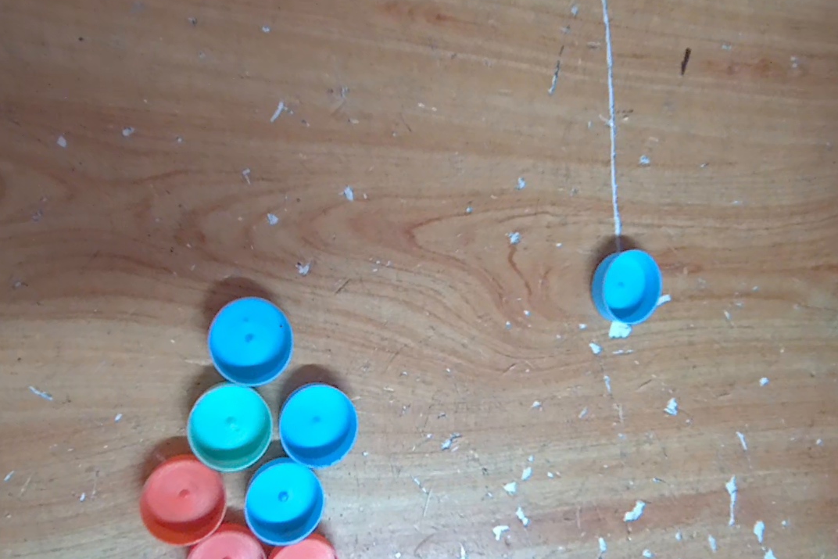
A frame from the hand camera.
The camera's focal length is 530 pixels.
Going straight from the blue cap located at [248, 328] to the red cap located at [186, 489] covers 53 mm.
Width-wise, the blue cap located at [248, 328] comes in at 27 mm.
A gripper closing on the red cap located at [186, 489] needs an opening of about 27 mm.
